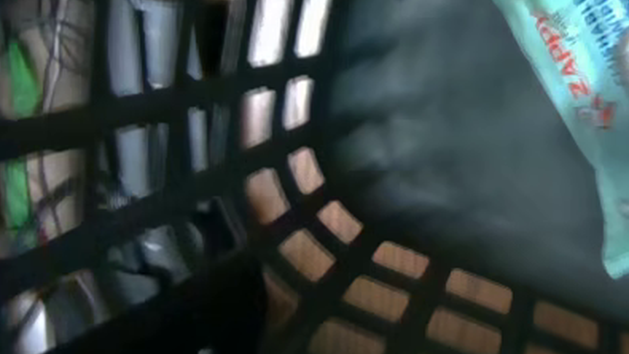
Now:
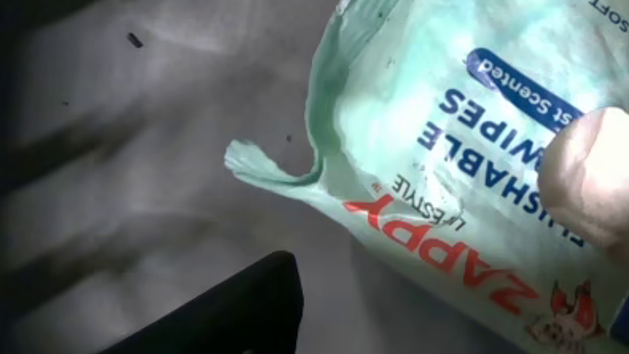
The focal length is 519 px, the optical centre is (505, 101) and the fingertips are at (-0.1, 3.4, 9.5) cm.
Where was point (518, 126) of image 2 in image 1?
[617, 14]
